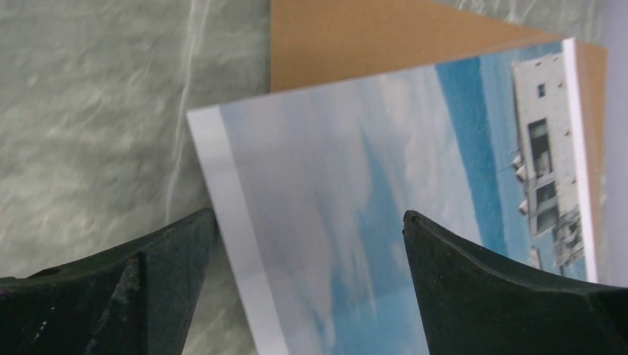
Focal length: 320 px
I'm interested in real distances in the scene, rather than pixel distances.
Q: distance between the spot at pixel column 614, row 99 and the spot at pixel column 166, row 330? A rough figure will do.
Approximately 43cm
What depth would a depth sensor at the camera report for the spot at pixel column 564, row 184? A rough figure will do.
Approximately 27cm
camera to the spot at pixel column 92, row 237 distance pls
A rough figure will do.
Approximately 13cm
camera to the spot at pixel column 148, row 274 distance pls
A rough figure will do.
Approximately 9cm
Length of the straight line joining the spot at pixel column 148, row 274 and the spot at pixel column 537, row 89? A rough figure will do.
Approximately 28cm
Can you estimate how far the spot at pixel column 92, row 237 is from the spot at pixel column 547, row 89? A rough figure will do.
Approximately 31cm
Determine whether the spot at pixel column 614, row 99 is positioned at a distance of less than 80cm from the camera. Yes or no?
Yes
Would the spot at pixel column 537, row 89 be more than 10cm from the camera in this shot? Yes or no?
Yes
